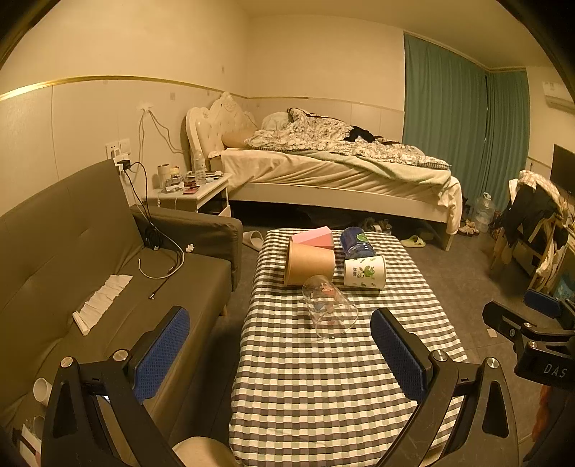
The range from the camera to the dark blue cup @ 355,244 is 45.7 centimetres.
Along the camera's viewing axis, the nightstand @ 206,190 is 110.8 centimetres out.
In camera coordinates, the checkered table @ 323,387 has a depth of 25.4 centimetres.
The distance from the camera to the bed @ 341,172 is 136.7 centimetres.
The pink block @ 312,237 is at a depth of 49.7 centimetres.
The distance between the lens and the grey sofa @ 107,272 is 69.2 centimetres.
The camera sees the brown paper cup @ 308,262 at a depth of 39.0 centimetres.
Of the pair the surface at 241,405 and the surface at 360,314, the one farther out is the surface at 360,314.
